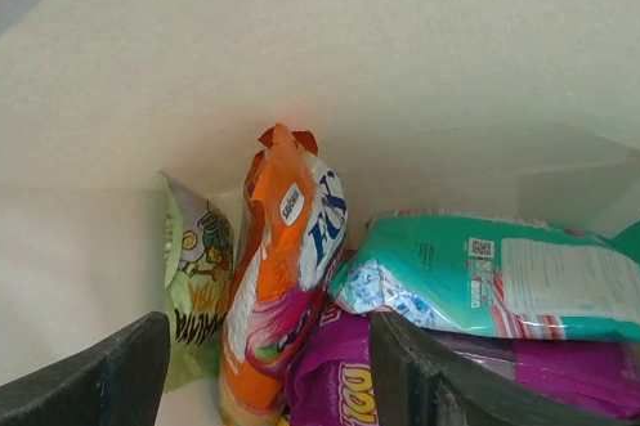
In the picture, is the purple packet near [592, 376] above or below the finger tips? below
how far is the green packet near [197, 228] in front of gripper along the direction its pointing 8.6 centimeters
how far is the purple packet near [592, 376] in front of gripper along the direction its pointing 0.8 centimeters
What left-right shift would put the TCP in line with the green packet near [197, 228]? 3.8 centimeters to the left
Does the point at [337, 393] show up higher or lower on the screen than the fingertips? lower
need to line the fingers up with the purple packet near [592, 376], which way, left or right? right
